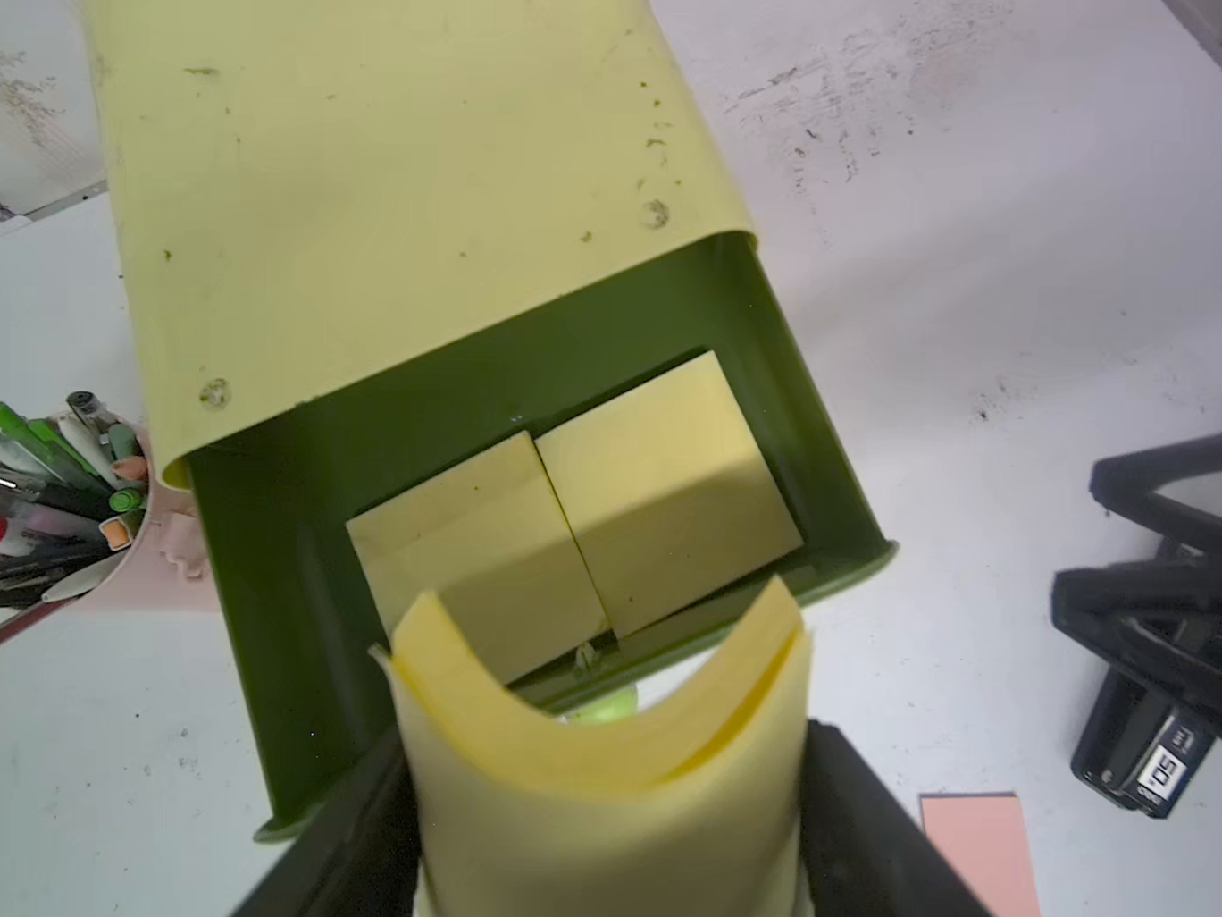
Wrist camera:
Judging by the image, how wide do you think the yellow sticky note at (659, 475) is? No need to be exact.
Answer: Approx. 75 millimetres
Could you estimate how far the yellow sticky note at (659, 475) is from the camera? No need to be exact.
Answer: Approx. 225 millimetres
